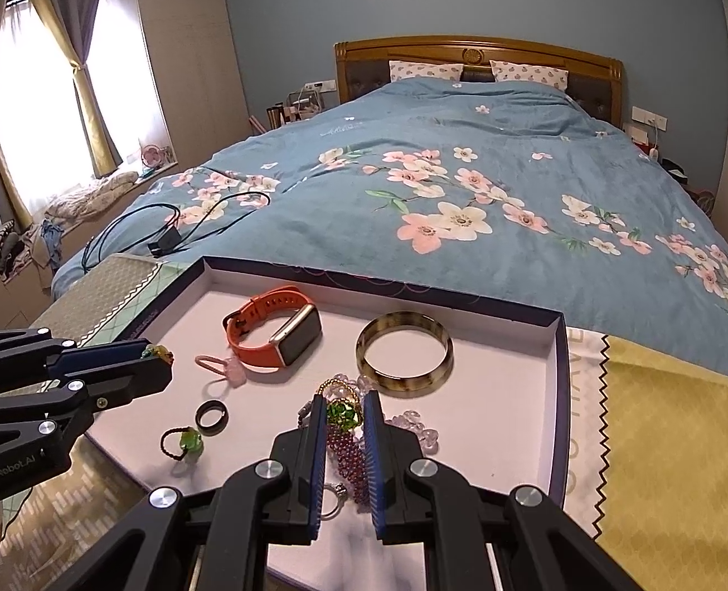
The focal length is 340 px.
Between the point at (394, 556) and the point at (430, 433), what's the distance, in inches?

2.7 in.

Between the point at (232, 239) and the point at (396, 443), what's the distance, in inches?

19.0 in.

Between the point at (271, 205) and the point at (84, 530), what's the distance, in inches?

21.4 in.

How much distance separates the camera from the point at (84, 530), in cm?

12.0 cm.

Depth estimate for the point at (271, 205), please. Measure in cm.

57.1 cm.

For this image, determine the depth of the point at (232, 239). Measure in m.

0.505 m.

